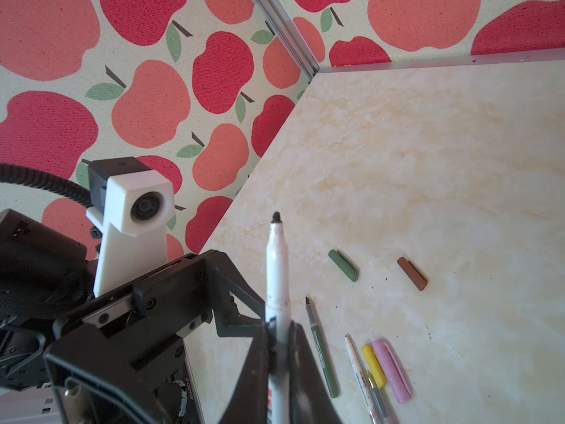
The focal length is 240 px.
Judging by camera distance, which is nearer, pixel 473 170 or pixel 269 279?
pixel 269 279

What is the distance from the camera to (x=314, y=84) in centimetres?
64.3

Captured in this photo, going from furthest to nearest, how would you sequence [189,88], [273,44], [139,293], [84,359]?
[273,44], [189,88], [139,293], [84,359]

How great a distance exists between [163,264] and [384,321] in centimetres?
27.1

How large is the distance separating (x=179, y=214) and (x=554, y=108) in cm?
72.2

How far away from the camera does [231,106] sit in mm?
630

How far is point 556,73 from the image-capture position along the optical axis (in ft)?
0.97

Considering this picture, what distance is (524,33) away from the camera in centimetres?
33.4

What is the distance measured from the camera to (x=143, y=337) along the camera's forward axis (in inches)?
6.55

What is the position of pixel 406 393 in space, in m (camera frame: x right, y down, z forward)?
(0.132, 0.180, 0.266)

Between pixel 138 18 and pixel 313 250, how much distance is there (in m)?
0.56

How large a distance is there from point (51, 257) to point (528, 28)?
23.66 inches

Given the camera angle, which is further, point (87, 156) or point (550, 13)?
point (87, 156)

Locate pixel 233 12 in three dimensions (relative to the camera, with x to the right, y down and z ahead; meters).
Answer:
(-0.119, -0.452, 0.555)

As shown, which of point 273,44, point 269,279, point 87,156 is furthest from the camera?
point 273,44

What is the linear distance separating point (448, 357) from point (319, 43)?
664 millimetres

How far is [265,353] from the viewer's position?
7.8 cm

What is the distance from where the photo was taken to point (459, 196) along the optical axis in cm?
31.3

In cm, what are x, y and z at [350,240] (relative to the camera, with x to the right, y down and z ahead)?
(10.8, 4.2, 38.7)

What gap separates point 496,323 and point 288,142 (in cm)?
49.1

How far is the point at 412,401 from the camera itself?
0.27 meters

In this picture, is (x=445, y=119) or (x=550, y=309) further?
(x=445, y=119)

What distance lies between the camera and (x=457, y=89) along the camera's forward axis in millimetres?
372
